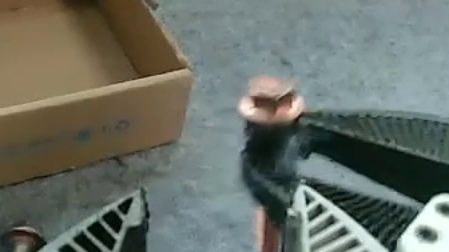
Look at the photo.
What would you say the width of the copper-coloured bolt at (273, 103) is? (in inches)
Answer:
0.7
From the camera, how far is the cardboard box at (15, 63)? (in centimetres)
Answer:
36.9
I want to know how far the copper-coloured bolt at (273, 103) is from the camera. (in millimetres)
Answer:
181
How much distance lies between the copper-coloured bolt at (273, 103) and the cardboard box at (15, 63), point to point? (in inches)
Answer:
9.1
